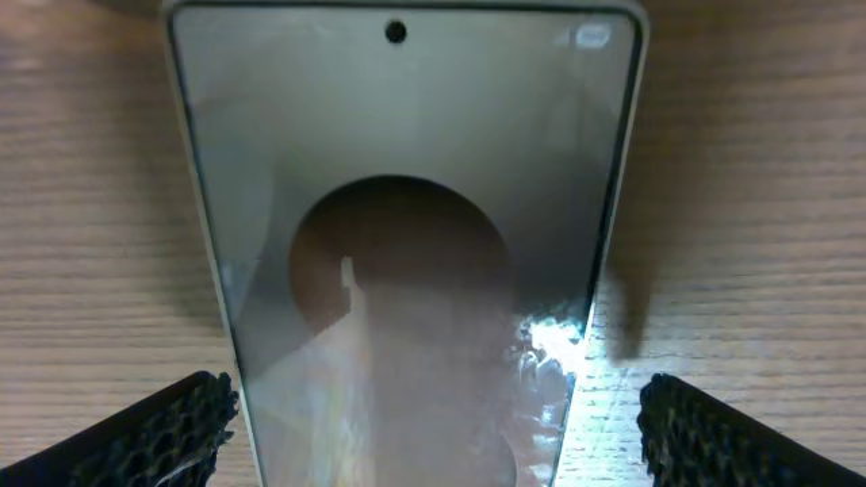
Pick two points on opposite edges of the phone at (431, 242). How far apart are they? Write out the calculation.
Physical size: about 7.8 cm
Edges: (207, 242), (606, 242)
Size in the image = 606 - 207 = 399 px
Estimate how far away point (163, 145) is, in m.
0.088
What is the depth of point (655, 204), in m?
0.088
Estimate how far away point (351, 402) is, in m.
0.102
